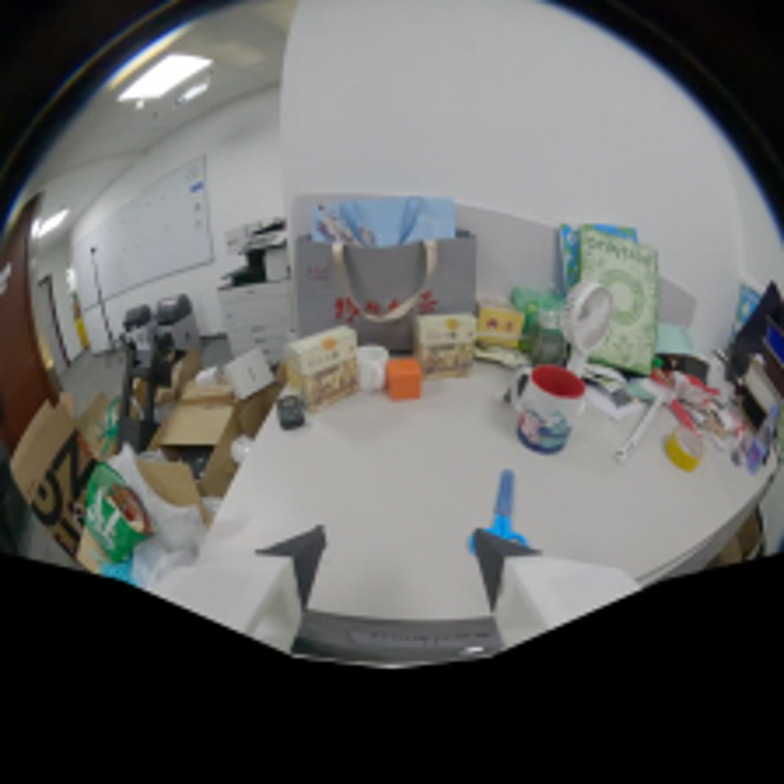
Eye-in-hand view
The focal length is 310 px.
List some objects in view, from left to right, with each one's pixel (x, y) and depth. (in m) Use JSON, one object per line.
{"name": "cardboard box", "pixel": [208, 428], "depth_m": 1.318}
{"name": "cardboard box", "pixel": [250, 372], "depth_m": 1.411}
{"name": "cardboard box", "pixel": [250, 411], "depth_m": 1.546}
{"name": "small black object", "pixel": [292, 411], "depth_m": 0.451}
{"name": "beige box", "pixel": [320, 369], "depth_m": 0.447}
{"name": "white cup", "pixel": [372, 362], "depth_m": 0.489}
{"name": "gray shopping bag", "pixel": [376, 292], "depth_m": 0.497}
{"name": "orange cube", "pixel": [404, 379], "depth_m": 0.479}
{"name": "beige box", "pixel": [442, 344], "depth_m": 0.503}
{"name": "blue scissors", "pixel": [502, 523], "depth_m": 0.292}
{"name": "red and white mug", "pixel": [547, 411], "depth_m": 0.343}
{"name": "white handheld fan", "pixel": [589, 309], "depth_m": 0.361}
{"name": "green book", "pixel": [628, 267], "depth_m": 0.455}

